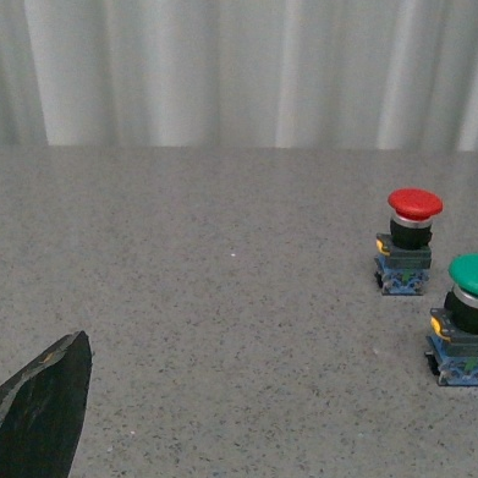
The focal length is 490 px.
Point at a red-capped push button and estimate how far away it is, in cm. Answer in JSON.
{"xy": [415, 203], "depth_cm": 33.9}
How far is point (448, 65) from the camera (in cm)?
63.9
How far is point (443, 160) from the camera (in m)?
0.64
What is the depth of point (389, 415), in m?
0.27
